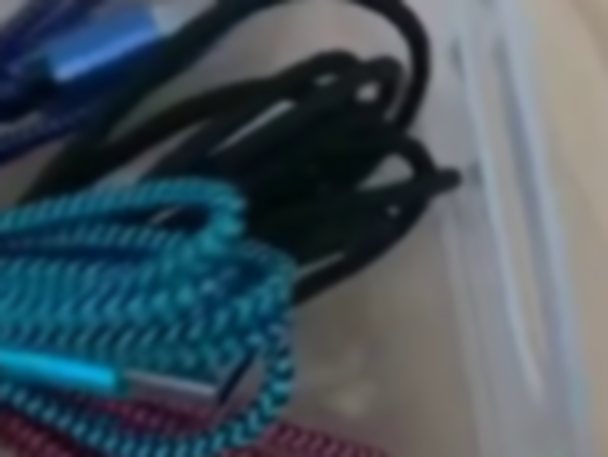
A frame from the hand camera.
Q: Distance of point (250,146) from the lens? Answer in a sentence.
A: Measured from the camera, point (250,146) is 6.2 inches away.
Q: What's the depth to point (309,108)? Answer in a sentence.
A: The photo places point (309,108) at a depth of 6.3 inches.
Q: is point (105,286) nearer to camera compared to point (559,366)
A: Yep.
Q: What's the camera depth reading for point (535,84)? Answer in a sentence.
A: The camera sees point (535,84) at a depth of 6.9 inches.
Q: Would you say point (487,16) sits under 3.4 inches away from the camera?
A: Nope.
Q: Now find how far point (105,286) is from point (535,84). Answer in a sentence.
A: Measured point to point, point (535,84) and point (105,286) are 3.4 inches apart.
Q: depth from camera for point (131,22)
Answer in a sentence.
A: Point (131,22) sits 6.9 inches from the camera.
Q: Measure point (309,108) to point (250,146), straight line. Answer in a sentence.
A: Point (309,108) and point (250,146) sit about 0.5 inches from each other.
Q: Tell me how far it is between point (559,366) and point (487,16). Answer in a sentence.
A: A straight line from point (559,366) to point (487,16) would be 2.6 inches long.
